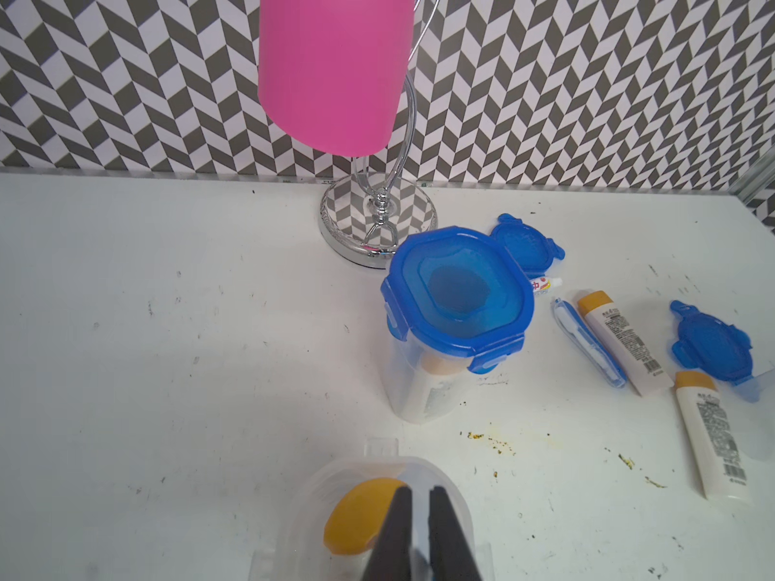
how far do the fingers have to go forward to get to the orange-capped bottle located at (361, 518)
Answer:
14 mm
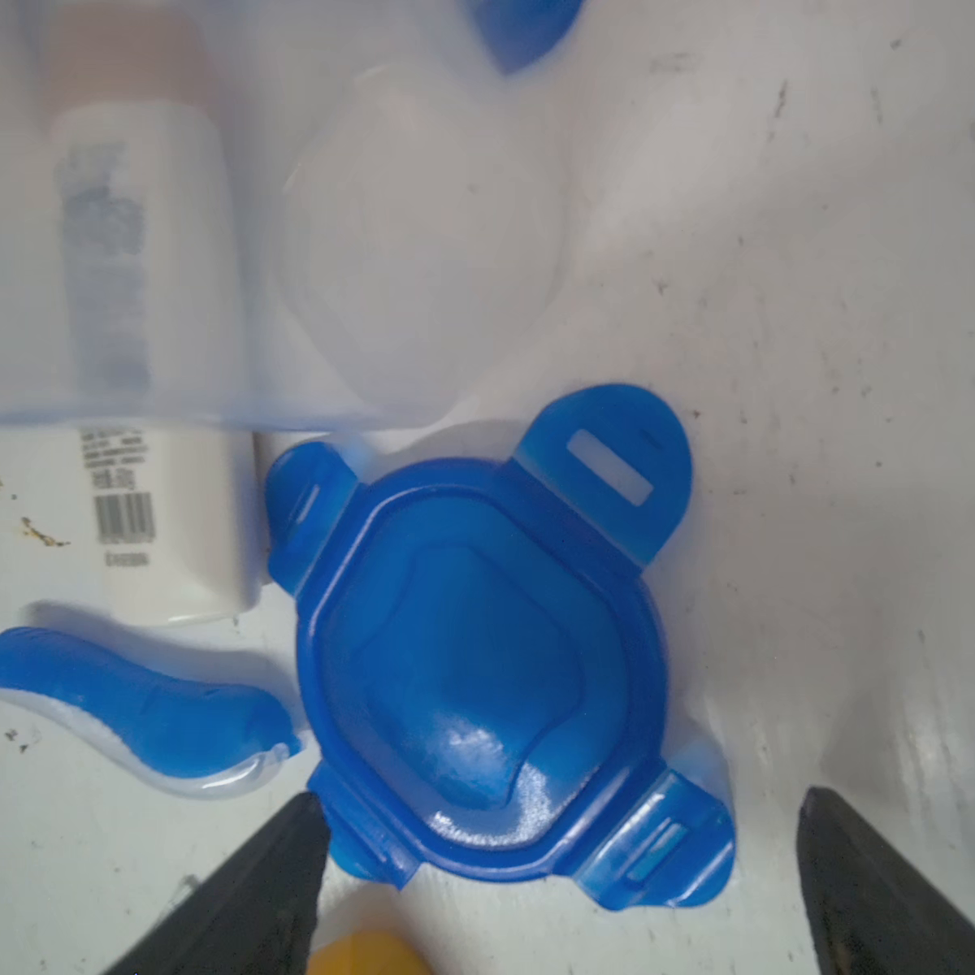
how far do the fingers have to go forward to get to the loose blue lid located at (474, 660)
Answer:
24 mm
